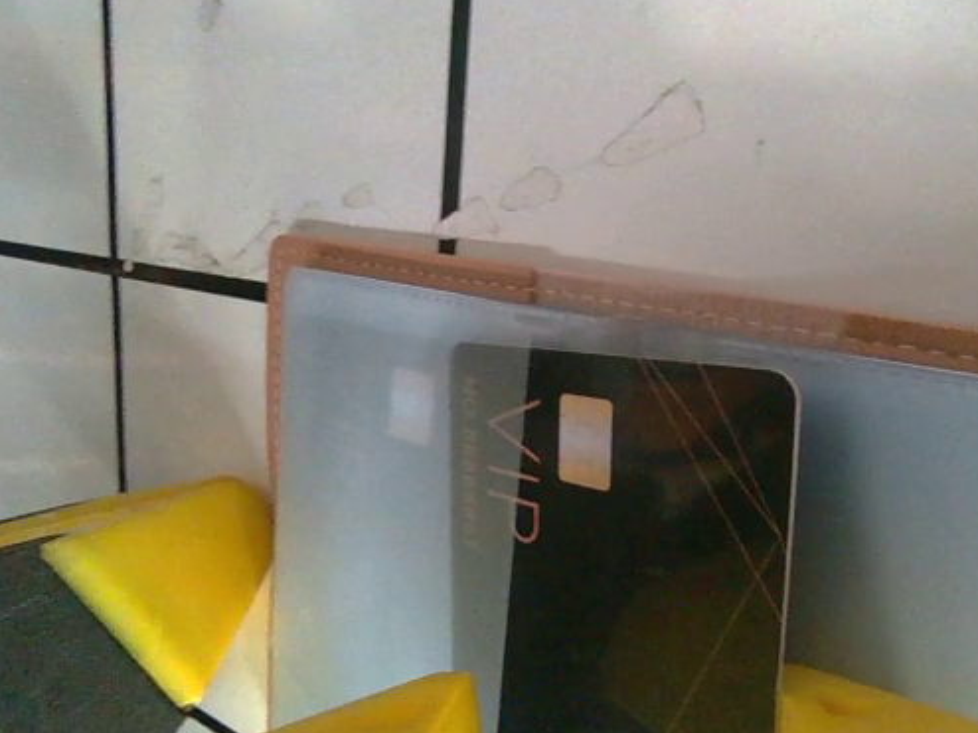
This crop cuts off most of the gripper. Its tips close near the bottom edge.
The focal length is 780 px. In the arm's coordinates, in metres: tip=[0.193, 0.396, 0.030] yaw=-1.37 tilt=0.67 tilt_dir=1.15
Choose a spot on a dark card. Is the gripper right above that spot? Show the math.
Dark card: at (629, 481)
Going straight down, the gripper lands at: (620, 708)
Error right in the picture ~ 0.002 m
Error up in the picture ~ 0.028 m
Picture right, in the arm's axes = (cos(yaw), sin(yaw)) = (cos(-1.37), sin(-1.37)) = (0.199, -0.980)
Picture up, in the arm's axes = (-sin(yaw), cos(yaw)) = (0.980, 0.199)
Move = error right * picture right + error up * picture up = 0.002 * (0.199, -0.980) + 0.028 * (0.980, 0.199) = (0.028, 0.004) m
Goal = tip + move = (0.193, 0.396) + (0.028, 0.004) = (0.221, 0.400) m
Length of the move = sqrt(0.028**2 + 0.004**2) = 0.028 m
Lined up (within 0.02 m)? 0.028 >= 0.02, so no
